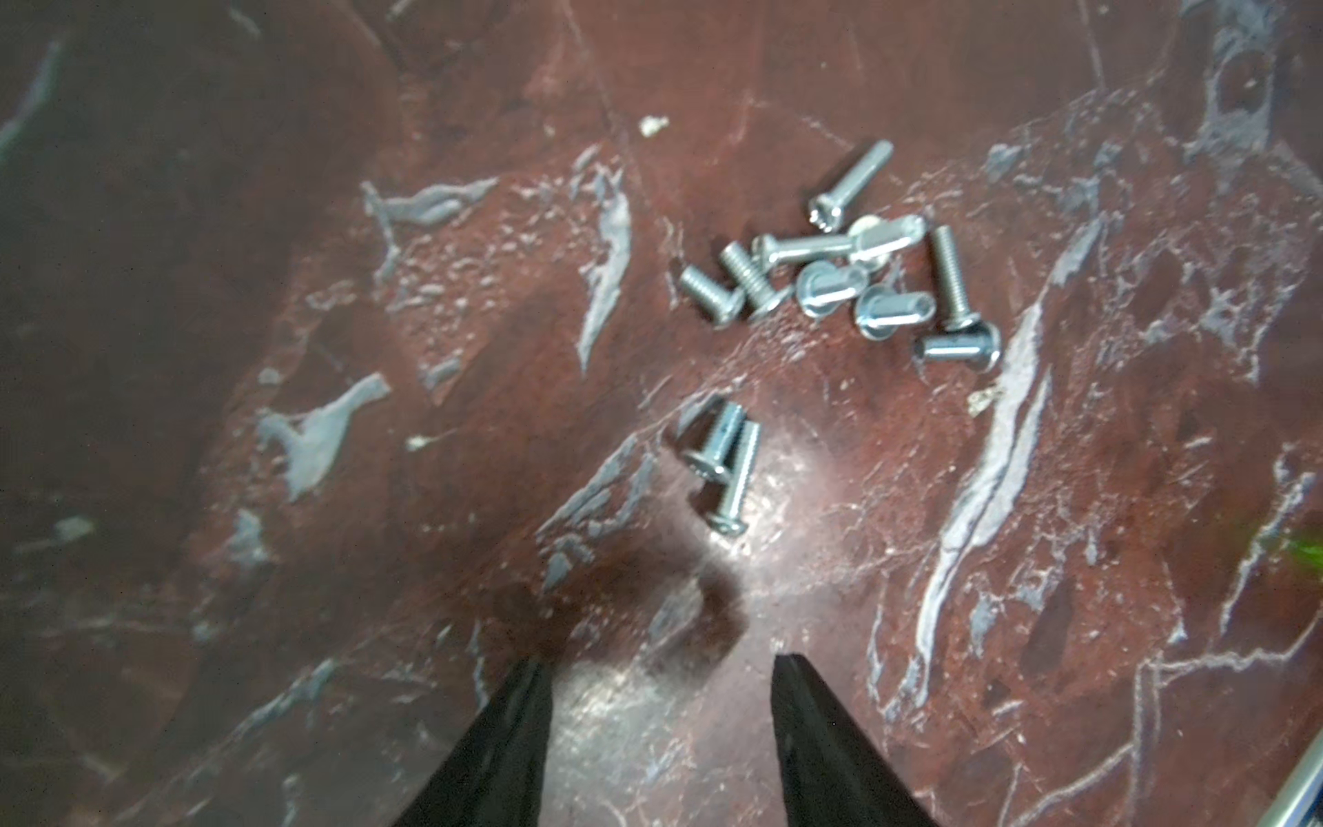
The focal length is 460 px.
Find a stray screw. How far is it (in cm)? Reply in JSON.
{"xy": [723, 302], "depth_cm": 9.4}
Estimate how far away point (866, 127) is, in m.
0.10
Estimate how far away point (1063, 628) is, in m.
0.13
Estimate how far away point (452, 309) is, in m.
0.09
